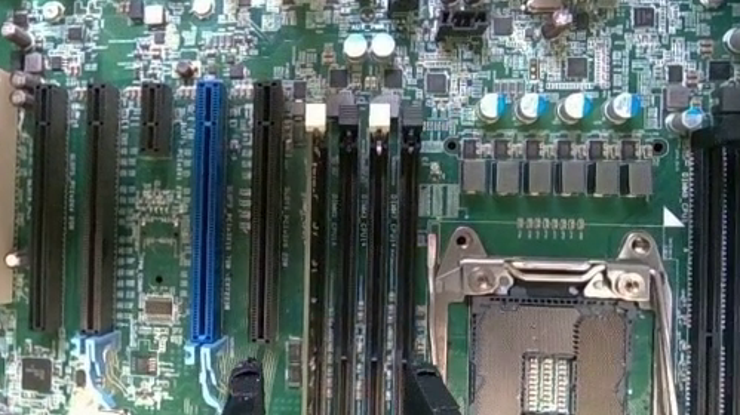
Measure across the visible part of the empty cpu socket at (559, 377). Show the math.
Physical size ≈ 4.6 cm
Endpoints: (477, 376), (622, 378)
Size in pixels = √((622 - 477)² + (378 - 376)²) = 145 px
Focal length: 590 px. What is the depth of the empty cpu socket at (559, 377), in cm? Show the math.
Depth = focal length × physical size / size in pixels = 590 × 4.6 / 145 = 18.7 cm
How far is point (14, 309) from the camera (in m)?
0.220
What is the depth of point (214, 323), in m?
0.202
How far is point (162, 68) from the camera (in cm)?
21.4
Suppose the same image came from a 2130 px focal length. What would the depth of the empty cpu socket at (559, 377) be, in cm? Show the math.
Depth = focal length × physical size / size in pixels = 2130 × 4.6 / 145 = 67.6 cm
